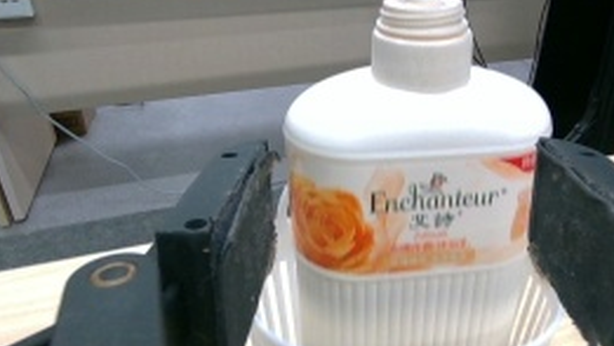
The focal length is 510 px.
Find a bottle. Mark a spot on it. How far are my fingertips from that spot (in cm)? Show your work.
Where the fingertips would meet: at (406, 173), depth: about 11.4 cm
Bottle: at (412, 132), depth: about 16.6 cm
Ahead = object depth - fingertip depth = 16.6 - 11.4 = 5.2 cm
Right of the fingertips: about 0.7 cm
Down from the fingertips: about -1.0 cm
Distance = sqrt(ahead^2 + right^2 + down^2) = sqrt(5.2^2 + 0.7^2 + (-1.0)^2) = 5.3 cm
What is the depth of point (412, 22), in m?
0.17
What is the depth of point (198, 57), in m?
1.44
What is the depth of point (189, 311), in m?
0.07
